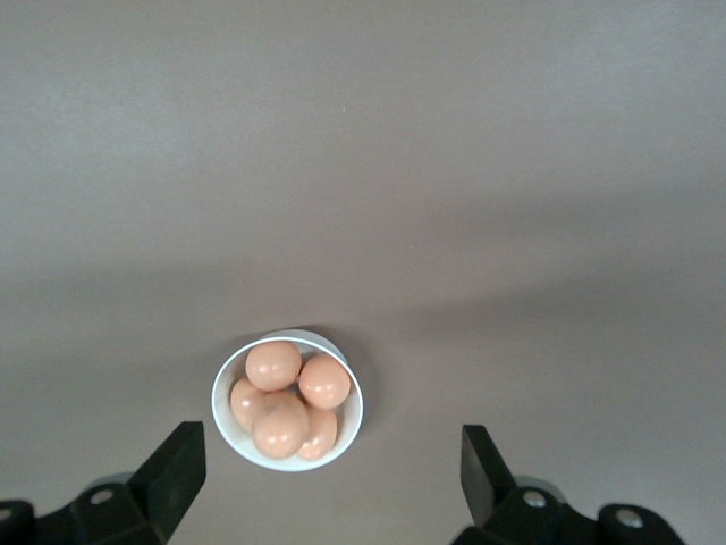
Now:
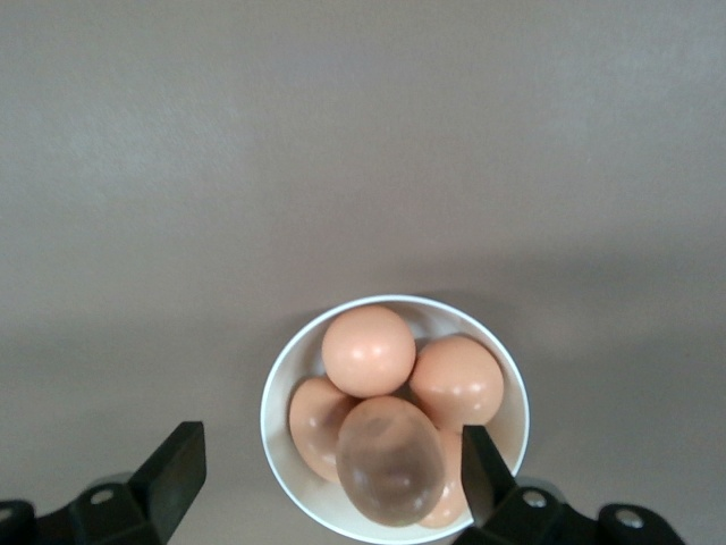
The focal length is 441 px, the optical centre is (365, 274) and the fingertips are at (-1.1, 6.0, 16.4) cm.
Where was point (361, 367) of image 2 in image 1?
[265, 376]
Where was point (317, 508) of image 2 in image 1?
[246, 449]
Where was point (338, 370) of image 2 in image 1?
[253, 377]
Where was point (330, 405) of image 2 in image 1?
[253, 394]
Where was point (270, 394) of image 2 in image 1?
[217, 388]
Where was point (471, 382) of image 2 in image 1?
[327, 384]
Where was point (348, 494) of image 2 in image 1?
[254, 443]
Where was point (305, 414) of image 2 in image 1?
[240, 398]
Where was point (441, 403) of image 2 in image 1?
[310, 395]
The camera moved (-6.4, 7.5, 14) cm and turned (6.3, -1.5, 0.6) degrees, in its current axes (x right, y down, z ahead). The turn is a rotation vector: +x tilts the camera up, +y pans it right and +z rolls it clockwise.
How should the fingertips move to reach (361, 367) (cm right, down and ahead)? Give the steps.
Same point in image 1: (265, 376)
Lens distortion: small
Without the rotation = (265, 376) rotated by (-6.3, 1.5, -0.6) degrees = (275, 429)
Disparity in x = 275 − 361 = -86 px
Pixels from centre = 275 − 365 = -90 px
Depth = (focal length × move right − pixels from centre × move ahead) ÷ disparity = (441 × (-6.4) − (-90) × 14) ÷ (-86) = (-2822.4 − (-1260)) ÷ (-86) = -1562.4 ÷ (-86) = 18.2 cm
Right of the camera = (x − centre x) × depth ÷ focal length = (361 − 365) × 18.2 ÷ 441 = -0.2 cm
Down from the camera = (y − centre y) × depth ÷ focal length = (367 − 274) × 18.2 ÷ 441 = 3.8 cm
Offset = (right, down, depth) − fingertips = (-0.2, 3.8, 18.2) − (-1.1, 6.0, 16.4) = (0.9, -2.2, 1.8) cm
Between the fingers? no
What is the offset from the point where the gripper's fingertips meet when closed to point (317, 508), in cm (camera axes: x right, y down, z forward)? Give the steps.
Same point in image 1: (246, 449)
Lens distortion: small
Without the rotation = (246, 449) rotated by (-6.3, 1.5, -0.6) degrees = (255, 508)
Disparity in x = 255 − 317 = -62 px
Pixels from centre = 255 − 365 = -110 px
Depth = (focal length × move right − pixels from centre × move ahead) ÷ disparity = (441 × (-6.4) − (-110) × 14) ÷ (-62) = (-2822.4 − (-1540)) ÷ (-62) = -1282.4 ÷ (-62) = 20.7 cm
Right of the camera = (x − centre x) × depth ÷ focal length = (317 − 365) × 20.7 ÷ 441 = -2.3 cm
Down from the camera = (y − centre y) × depth ÷ focal length = (508 − 274) × 20.7 ÷ 441 = 11.0 cm
Offset = (right, down, depth) − fingertips = (-2.3, 11.0, 20.7) − (-1.1, 6.0, 16.4) = (-1.2, 5.0, 4.3) cm
Between the fingers? no
